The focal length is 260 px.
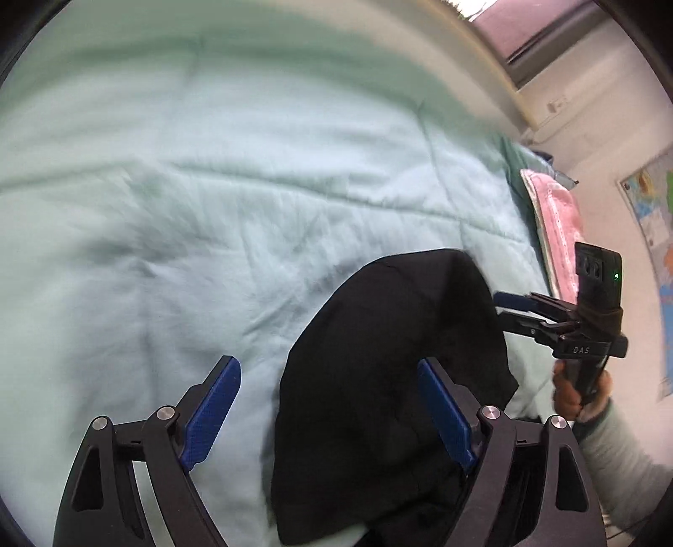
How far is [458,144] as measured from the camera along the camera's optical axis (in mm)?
362

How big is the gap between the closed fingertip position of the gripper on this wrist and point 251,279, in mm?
61

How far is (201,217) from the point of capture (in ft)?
0.425

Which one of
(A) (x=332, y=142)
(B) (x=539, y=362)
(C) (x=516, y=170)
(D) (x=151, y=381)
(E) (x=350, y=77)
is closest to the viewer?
(D) (x=151, y=381)

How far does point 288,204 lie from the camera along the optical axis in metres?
0.154

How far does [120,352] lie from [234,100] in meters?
0.191

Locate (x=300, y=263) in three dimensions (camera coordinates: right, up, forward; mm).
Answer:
(-19, 14, 152)

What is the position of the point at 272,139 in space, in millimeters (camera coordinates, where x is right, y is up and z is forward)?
(-44, 106, 162)

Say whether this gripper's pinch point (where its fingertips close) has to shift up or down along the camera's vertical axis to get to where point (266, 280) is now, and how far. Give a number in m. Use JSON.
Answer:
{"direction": "up", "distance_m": 0.038}

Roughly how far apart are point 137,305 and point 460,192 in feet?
1.169

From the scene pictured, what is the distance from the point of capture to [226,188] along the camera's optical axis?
0.445 feet

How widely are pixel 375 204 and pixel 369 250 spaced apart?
1.77 inches

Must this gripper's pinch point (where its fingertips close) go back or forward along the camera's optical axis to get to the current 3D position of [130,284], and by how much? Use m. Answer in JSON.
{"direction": "back", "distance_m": 0.023}

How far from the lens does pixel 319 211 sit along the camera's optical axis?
6.52 inches

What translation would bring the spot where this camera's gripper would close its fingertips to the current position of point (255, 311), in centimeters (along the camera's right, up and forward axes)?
(-4.3, 2.2, 0.8)

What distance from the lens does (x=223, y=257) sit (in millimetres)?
135

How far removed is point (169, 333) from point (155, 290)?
0.078 ft

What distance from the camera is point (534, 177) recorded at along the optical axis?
1.614 ft

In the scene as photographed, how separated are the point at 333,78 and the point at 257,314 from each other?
27.6 centimetres

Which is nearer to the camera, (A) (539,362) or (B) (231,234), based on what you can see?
(B) (231,234)

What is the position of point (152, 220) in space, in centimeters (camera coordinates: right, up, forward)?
(-10.1, 3.8, 11.7)

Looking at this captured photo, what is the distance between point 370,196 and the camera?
0.197 metres

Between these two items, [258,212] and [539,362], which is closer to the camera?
[258,212]

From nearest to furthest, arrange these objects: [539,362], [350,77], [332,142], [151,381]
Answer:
[151,381] < [332,142] < [350,77] < [539,362]

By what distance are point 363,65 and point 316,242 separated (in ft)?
1.008

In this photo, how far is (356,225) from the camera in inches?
7.05

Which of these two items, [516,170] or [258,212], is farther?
[516,170]
